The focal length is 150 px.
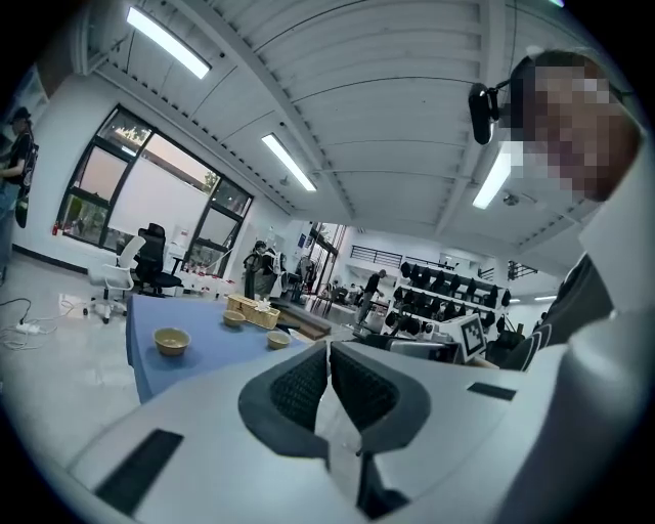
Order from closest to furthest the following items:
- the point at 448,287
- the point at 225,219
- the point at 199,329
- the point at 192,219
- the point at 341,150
the point at 199,329, the point at 341,150, the point at 448,287, the point at 192,219, the point at 225,219

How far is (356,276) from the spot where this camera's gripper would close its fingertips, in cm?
536.1

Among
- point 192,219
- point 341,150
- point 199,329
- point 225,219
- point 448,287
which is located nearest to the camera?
point 199,329

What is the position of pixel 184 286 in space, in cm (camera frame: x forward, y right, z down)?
(227.5, -261.4, 39.9)

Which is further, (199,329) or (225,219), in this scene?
(225,219)

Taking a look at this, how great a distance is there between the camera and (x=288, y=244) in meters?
4.579

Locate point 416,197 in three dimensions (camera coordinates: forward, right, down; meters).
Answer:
(2.252, 1.518, -1.136)

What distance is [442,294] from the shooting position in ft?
7.060

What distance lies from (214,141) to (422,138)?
11.075 ft

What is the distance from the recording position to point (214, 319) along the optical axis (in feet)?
2.145

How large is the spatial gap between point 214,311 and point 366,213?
341.2 cm

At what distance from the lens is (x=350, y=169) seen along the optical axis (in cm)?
217.7

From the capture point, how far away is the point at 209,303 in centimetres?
81.4

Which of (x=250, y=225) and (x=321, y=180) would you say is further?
(x=250, y=225)

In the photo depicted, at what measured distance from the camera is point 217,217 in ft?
9.689

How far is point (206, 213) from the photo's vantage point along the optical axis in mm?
2687

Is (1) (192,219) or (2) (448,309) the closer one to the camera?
(2) (448,309)

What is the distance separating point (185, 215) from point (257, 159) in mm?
1792

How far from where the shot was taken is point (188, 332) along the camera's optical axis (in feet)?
1.495

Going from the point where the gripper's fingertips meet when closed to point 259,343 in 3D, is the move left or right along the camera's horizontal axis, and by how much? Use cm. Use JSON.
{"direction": "left", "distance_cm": 30.5}

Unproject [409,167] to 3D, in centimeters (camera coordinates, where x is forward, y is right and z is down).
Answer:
(174.4, 114.8, -132.6)

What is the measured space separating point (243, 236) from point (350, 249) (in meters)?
3.590

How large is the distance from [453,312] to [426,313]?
0.437 m

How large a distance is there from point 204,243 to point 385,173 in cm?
370.0

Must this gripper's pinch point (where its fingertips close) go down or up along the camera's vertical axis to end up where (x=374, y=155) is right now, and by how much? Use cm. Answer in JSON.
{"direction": "up", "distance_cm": 153.8}

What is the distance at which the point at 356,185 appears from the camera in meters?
2.574

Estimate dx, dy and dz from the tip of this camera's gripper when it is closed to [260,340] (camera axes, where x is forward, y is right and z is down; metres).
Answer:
(0.544, -0.313, 0.303)
